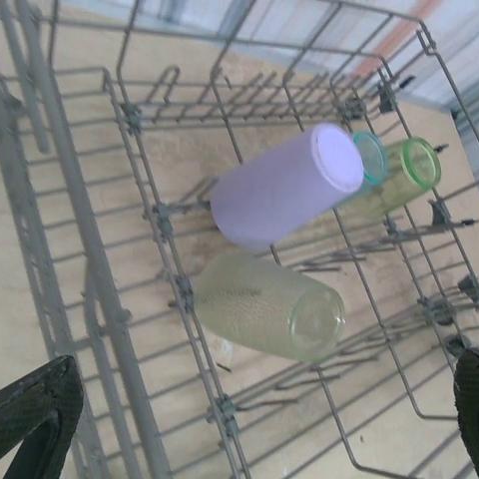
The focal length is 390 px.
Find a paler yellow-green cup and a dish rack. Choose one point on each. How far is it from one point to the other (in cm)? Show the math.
Paler yellow-green cup: at (268, 308), depth ~ 28.2 cm
Dish rack: at (113, 149), depth ~ 40.3 cm
Offset in the image plane ~ 21.5 cm
Depth offset = 40.3 - 28.2 = 12.1 cm
Total distance = sqrt(offset in the image plane**2 + depth offset**2) = sqrt(21.5**2 + 12.1**2) = 24.7 cm
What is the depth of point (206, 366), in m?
0.37
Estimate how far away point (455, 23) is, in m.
0.63
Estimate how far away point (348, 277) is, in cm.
50.2
